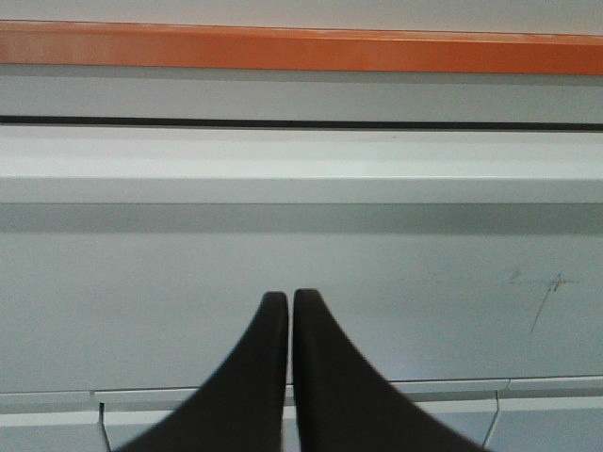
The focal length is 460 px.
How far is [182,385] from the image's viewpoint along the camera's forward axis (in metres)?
0.41

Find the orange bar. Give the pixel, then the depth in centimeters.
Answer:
[301,48], 29.2 centimeters

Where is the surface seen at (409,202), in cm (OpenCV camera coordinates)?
(7.9, -0.2, 30.8)

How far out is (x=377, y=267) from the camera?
0.35 m

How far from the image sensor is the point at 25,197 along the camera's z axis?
0.29 m

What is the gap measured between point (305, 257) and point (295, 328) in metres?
0.24

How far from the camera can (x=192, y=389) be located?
0.41 m

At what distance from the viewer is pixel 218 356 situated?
0.39 m

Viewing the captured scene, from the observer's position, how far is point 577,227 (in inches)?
13.39

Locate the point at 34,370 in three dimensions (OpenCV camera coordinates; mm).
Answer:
(-209, 134, 384)

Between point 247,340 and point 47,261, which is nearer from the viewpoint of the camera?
point 247,340

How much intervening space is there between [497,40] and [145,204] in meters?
0.25

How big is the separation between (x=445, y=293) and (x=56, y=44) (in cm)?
31.9

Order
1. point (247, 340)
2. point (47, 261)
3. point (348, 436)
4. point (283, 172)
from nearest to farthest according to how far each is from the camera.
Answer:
point (348, 436) < point (247, 340) < point (283, 172) < point (47, 261)

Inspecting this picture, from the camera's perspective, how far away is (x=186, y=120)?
0.33 metres

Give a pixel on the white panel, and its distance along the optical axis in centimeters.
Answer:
(424, 283), 35.9 centimeters

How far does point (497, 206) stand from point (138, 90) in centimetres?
25.7

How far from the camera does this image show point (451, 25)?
12.33 inches

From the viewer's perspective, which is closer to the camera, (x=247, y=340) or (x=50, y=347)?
(x=247, y=340)
